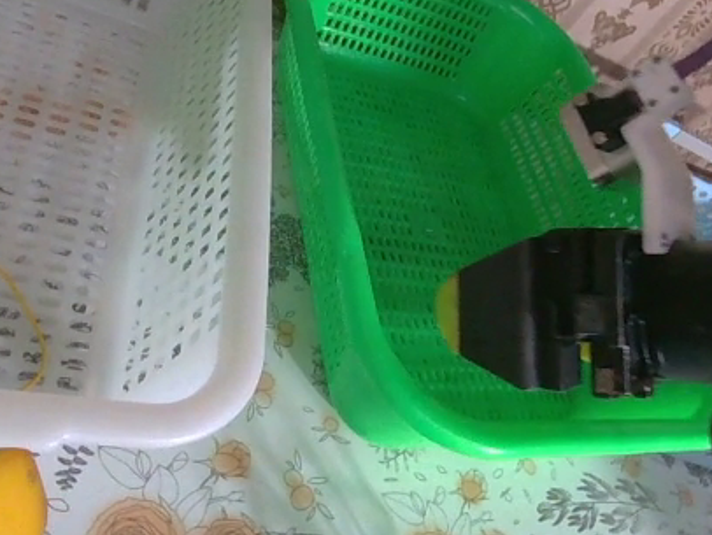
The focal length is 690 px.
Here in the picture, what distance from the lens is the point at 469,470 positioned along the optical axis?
39.1 cm

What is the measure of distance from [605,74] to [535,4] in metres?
0.127

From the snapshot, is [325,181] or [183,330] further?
[325,181]

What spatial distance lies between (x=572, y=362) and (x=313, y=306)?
6.74 inches

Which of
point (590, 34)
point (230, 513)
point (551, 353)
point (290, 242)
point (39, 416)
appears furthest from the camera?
point (590, 34)

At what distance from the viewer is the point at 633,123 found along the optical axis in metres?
0.265

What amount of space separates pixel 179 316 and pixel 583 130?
184 millimetres

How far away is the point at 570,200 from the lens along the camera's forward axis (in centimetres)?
50.6

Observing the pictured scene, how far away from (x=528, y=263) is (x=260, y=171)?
0.386ft

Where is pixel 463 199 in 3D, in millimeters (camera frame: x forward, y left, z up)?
(515, -82, 52)

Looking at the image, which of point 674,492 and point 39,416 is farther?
point 674,492

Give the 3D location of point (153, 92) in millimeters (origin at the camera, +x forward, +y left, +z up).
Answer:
(417, 125, 108)

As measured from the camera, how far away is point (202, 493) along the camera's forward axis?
0.316m

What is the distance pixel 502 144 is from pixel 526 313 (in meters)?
0.324

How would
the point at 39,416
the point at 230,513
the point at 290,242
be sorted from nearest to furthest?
the point at 39,416 → the point at 230,513 → the point at 290,242

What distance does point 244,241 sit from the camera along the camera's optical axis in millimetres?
269

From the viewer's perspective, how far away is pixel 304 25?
379 millimetres

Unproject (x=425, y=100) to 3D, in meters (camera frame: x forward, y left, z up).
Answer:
(0.561, -0.058, 0.139)

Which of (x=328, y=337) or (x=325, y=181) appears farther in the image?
(x=328, y=337)

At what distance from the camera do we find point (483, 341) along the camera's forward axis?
282 millimetres

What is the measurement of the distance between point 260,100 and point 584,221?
0.279 meters

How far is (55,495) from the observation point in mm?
286

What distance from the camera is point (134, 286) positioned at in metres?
0.337
